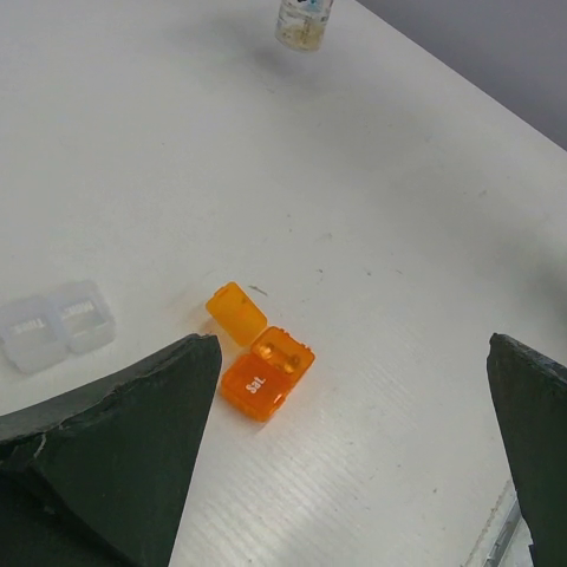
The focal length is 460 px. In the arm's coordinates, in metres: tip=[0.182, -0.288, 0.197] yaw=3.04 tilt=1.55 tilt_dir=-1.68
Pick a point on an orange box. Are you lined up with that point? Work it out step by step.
Orange box: pixel (233, 310)
Going straight down, the gripper lands at: (263, 486)
Gap right in the picture ~ -0.038 m
Gap up in the picture ~ 0.099 m
Picture right, in the arm's axes = (cos(yaw), sin(yaw)) = (cos(3.04), sin(3.04)) = (-0.995, 0.101)
Picture up, in the arm's axes = (-sin(yaw), cos(yaw)) = (-0.101, -0.995)
Move = gap right * picture right + gap up * picture up = -0.038 * (-0.995, 0.101) + 0.099 * (-0.101, -0.995) = (0.028, -0.102) m
Goal = tip + move = (0.182, -0.288) + (0.028, -0.102) = (0.210, -0.390) m
Length of the move = sqrt(0.028**2 + (-0.102)**2) = 0.106 m
Lined up (within 0.02 m)? 0.106 >= 0.02, so no
